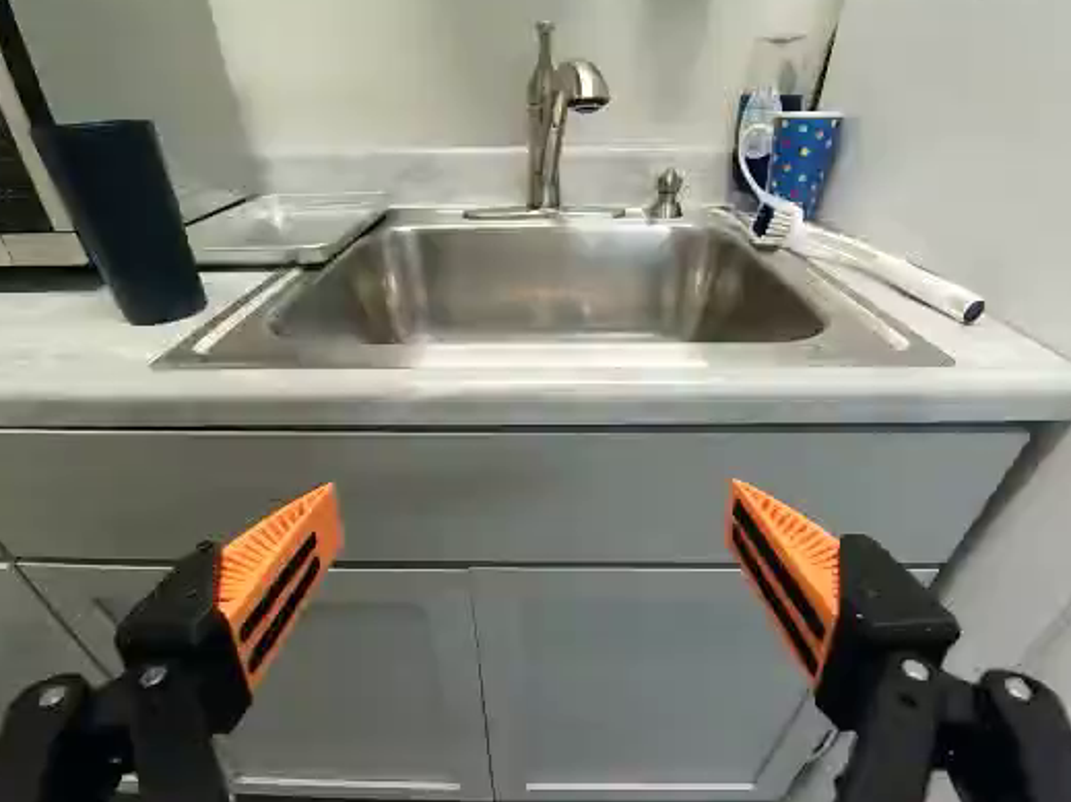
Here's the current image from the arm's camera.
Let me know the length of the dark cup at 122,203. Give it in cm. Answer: 16.8 centimeters
